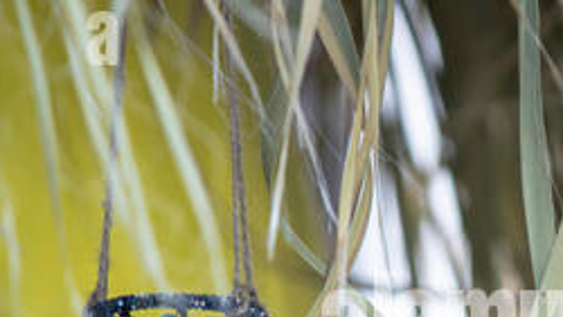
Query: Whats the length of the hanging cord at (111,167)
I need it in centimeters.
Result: 13.0 cm.
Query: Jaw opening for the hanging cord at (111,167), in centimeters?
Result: 0.4 cm.
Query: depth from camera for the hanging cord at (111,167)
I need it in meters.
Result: 0.711 m.
